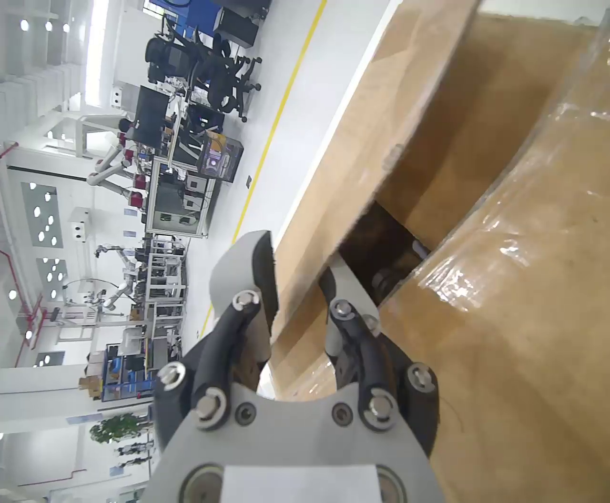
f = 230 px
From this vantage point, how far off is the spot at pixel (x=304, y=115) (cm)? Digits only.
166.5
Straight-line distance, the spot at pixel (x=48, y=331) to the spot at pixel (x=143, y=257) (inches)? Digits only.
100.2
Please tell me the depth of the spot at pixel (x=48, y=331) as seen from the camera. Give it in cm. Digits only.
441.4
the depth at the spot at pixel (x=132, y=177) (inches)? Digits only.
137.9
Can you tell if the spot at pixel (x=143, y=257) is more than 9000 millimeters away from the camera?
No.
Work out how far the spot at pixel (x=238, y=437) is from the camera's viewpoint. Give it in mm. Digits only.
56
